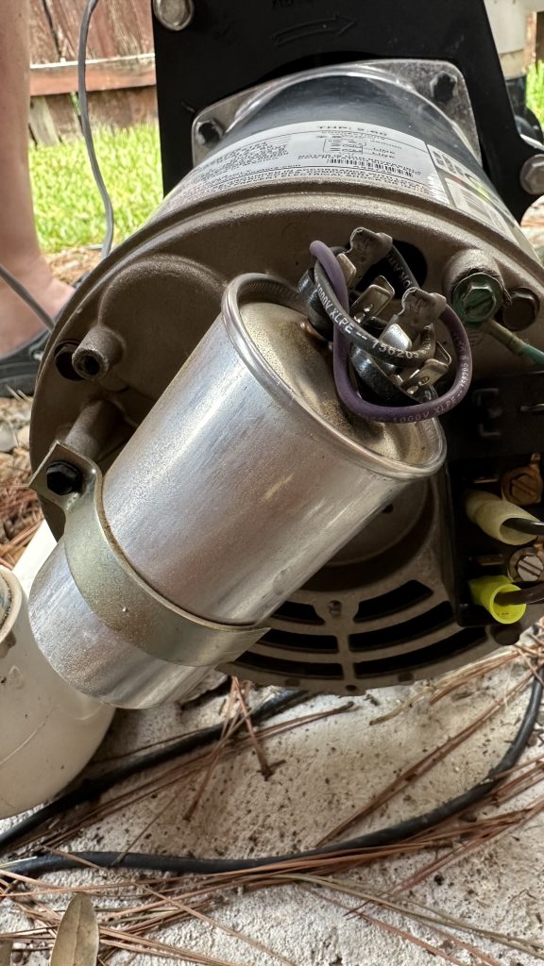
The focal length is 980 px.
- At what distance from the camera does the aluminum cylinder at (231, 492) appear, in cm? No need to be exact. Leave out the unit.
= 20
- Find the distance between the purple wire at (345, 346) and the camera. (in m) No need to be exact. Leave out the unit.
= 0.19
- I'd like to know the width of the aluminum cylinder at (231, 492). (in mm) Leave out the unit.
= 46
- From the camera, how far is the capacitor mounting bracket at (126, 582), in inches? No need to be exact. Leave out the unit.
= 8
